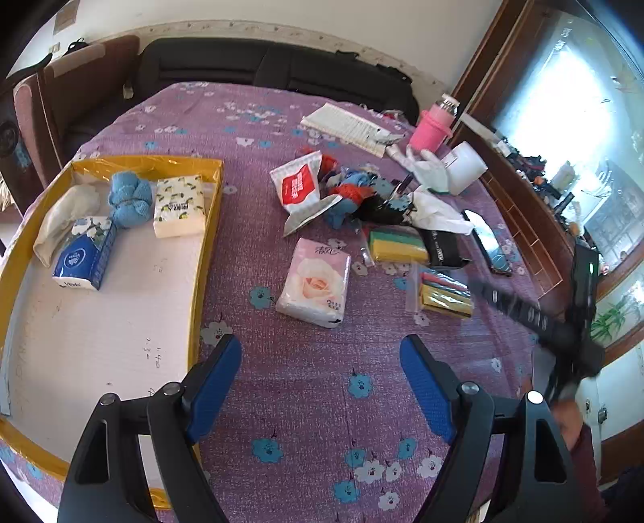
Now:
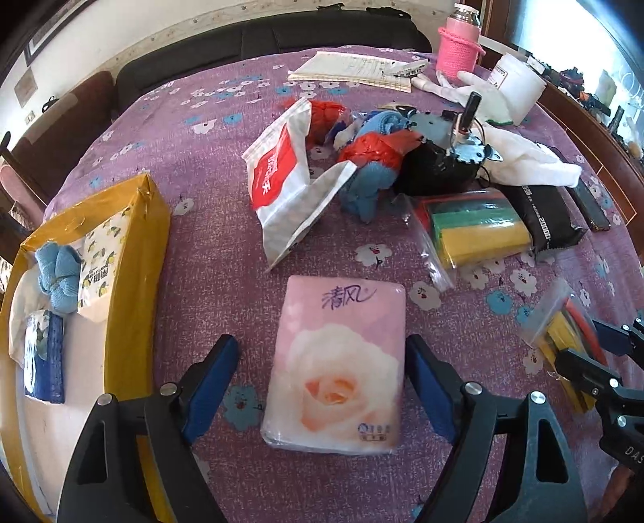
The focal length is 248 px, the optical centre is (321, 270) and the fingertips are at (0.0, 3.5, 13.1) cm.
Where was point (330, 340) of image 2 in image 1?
[317, 264]
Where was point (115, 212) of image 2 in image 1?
[188, 174]
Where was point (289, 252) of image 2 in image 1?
[295, 231]
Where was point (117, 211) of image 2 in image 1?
[190, 174]
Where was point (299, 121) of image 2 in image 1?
[314, 165]
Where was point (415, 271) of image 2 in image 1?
[356, 256]
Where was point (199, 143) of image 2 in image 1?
[241, 152]
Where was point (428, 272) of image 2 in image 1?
[363, 258]
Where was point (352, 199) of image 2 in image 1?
[332, 214]
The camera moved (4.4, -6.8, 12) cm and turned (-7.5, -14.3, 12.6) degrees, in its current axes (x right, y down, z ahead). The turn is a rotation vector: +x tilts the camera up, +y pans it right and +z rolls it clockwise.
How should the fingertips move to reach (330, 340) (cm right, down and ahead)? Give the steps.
Match in image 1: (317, 264)
Lens distortion: small
Corrected for the turn = (317, 264) rotated by (7.5, 14.3, -12.6) degrees = (375, 225)
Shift in y = 225 − 340 = -115 px
Pixels from centre = 225 − 270 = -45 px
Depth = (focal length × move down − pixels from centre × move ahead) ÷ shift = (248 × (-6.8) − (-45) × 12) ÷ (-115) = (-1686.4 − (-540)) ÷ (-115) = -1146.4 ÷ (-115) = 10.0 cm
Right of the camera = (x − centre x) × depth ÷ focal length = (330 − 321) × 10.0 ÷ 248 = 0.4 cm
Down from the camera = (y − centre y) × depth ÷ focal length = (340 − 270) × 10.0 ÷ 248 = 2.8 cm
From the fingertips = (right, down, depth) − fingertips = (0.4, 2.8, 10.0) − (0.0, 3.5, 13.1) = (0.4, -0.7, -3.1) cm
Would closing now pinch that exact spot? maybe
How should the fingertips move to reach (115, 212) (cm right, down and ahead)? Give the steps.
Match in image 1: (188, 174)
Lens distortion: too large to triangulate
Depth ≈ 14.3 cm
Right of the camera ≈ -16.4 cm
Down from the camera ≈ -4.6 cm
From the fingertips = (right, down, depth) − fingertips = (-16.4, -4.6, 14.3) − (0.0, 3.5, 13.1) = (-16.4, -8.1, 1.2) cm
Would closing now pinch that exact spot? no
